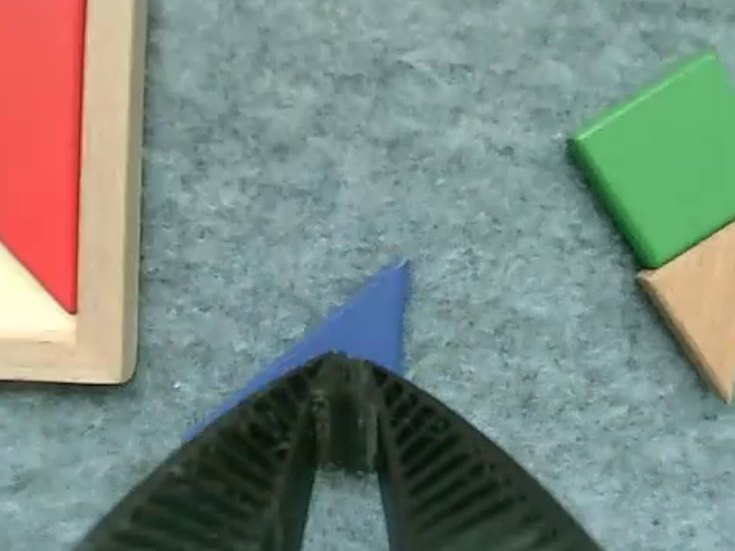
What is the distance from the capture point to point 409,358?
0.16 m

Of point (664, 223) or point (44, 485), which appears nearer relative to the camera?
point (664, 223)

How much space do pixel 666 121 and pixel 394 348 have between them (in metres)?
0.08

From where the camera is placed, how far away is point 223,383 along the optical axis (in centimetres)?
16.4

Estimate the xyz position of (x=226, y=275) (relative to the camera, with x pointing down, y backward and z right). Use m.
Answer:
(0.000, -0.161, -0.032)

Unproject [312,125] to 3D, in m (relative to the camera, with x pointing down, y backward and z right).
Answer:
(-0.034, -0.156, -0.012)

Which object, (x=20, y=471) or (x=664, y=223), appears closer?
(x=664, y=223)

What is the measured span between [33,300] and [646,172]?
0.14 m

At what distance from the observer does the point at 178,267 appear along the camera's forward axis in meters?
0.16

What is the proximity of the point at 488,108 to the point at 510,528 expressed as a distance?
97 millimetres

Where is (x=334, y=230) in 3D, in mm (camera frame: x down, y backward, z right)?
(-10, -159, -8)

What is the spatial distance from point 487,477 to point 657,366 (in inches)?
3.19

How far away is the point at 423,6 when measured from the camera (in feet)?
0.50

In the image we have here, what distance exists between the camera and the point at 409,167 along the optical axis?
0.513 ft

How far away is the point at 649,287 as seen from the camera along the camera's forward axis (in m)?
0.15

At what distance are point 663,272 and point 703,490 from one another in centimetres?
5.4

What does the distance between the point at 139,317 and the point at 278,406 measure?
0.215 ft

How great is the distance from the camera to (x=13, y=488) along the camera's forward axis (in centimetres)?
16.9

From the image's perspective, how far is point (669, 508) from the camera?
163mm

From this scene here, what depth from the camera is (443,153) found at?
156 mm
